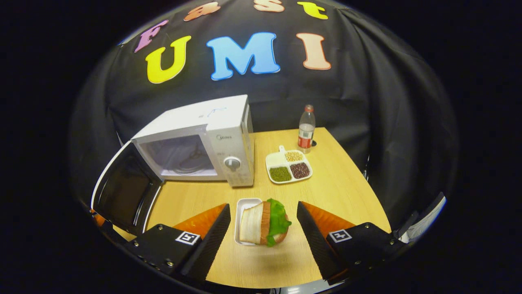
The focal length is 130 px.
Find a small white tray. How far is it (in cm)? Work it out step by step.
Location: (276, 160)
Edges: (266, 167), (307, 159)
Apparent span = sqrt((307 - 266)^2 + (167 - 159)^2) = 42 px
Real span: about 15.9 cm
Distance = focal length * real span / apparent span = 130 * 15.9 / 42 = 49.2 cm
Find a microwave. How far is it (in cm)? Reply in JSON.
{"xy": [204, 125], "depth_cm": 28.9}
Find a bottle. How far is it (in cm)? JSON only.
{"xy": [307, 121], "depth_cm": 44.7}
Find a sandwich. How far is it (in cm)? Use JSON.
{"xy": [269, 219], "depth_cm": 21.1}
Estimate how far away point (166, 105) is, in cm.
54.1
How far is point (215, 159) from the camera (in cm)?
35.8
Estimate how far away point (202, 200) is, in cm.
38.8
